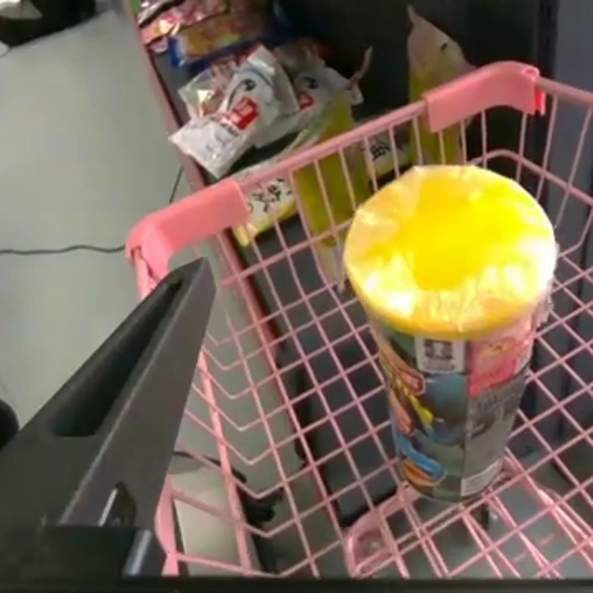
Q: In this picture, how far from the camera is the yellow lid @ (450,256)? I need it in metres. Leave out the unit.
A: 0.174
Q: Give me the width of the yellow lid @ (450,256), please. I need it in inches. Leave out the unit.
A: 2.7
